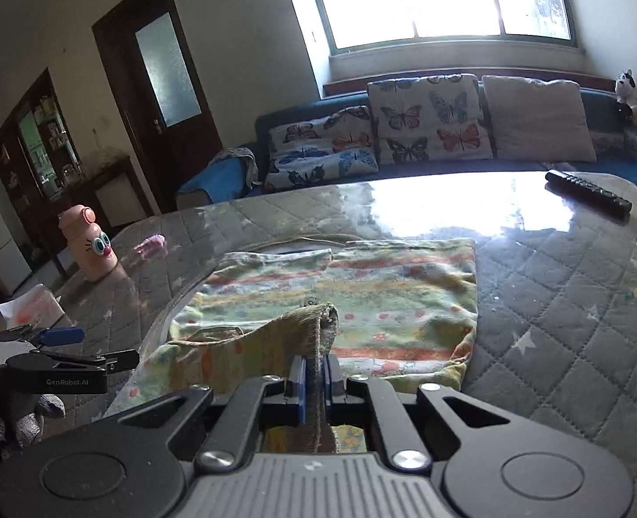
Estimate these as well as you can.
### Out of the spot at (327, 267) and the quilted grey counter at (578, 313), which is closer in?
Looks like the quilted grey counter at (578, 313).

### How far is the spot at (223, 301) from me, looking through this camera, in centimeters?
Estimated at 38 centimeters.

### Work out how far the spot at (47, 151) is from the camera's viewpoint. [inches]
Somewhere near 105 inches.

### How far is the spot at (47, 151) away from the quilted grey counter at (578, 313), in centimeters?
They're about 435 centimeters apart.

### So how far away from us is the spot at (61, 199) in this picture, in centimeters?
Its depth is about 193 centimeters.

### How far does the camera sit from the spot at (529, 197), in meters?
Somewhere near 0.42 meters.

